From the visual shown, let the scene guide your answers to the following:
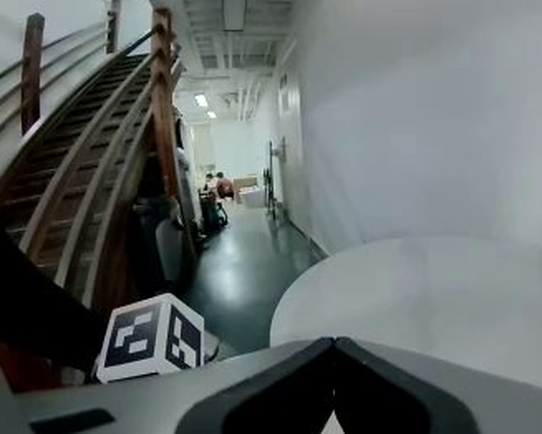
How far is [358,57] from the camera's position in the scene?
3.707ft

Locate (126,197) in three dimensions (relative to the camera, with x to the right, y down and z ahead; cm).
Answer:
(-90.5, -11.8, 155.0)

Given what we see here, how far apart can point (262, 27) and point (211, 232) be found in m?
2.842

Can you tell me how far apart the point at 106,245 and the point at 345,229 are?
1.400 meters

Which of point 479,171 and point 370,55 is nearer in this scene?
point 479,171

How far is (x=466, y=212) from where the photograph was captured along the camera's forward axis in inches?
23.64

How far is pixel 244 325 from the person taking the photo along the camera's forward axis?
1.597 metres

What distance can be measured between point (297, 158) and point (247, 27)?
5.670ft

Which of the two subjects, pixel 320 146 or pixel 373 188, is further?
pixel 320 146

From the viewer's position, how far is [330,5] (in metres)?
1.365

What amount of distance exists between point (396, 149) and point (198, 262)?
92.97 inches

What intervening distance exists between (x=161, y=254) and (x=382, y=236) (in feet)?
4.678

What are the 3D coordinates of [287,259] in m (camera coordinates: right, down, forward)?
(0.160, 0.429, 2.543)

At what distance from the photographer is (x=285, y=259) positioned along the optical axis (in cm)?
254.8

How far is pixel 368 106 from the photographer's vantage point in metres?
1.115

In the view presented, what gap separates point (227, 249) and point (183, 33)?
2.744 meters

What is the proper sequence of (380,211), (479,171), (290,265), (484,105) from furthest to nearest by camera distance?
(290,265)
(380,211)
(479,171)
(484,105)

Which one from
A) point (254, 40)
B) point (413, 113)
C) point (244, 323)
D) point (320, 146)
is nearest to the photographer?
point (413, 113)

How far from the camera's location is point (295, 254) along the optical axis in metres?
2.648

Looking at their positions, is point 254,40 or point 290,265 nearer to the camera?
point 290,265

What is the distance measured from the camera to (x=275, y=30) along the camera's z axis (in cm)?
266.8

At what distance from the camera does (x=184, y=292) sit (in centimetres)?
210.8

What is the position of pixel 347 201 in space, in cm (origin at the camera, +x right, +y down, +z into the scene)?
(48.8, -10.5, 156.9)
